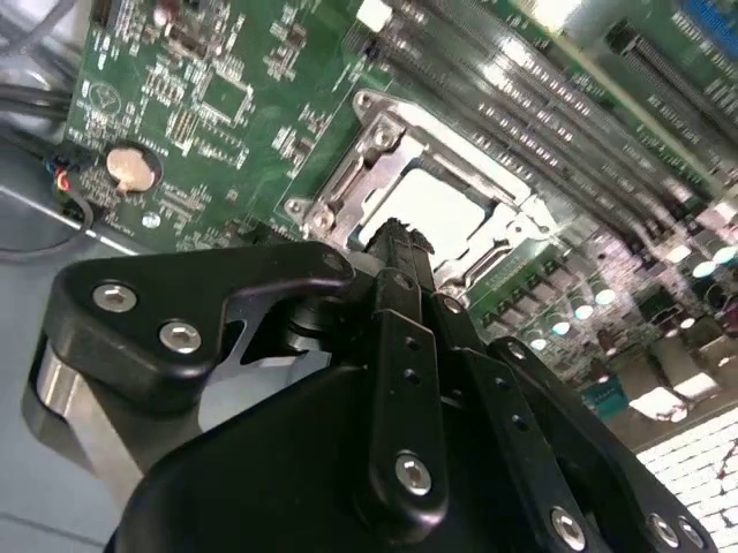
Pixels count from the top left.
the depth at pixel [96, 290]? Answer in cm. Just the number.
7.0
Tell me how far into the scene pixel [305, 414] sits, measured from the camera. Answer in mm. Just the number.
72
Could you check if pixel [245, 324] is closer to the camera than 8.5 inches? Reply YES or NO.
YES
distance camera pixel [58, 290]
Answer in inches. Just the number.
2.6
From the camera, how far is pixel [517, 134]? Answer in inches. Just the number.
6.8
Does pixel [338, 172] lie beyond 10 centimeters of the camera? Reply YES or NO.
YES
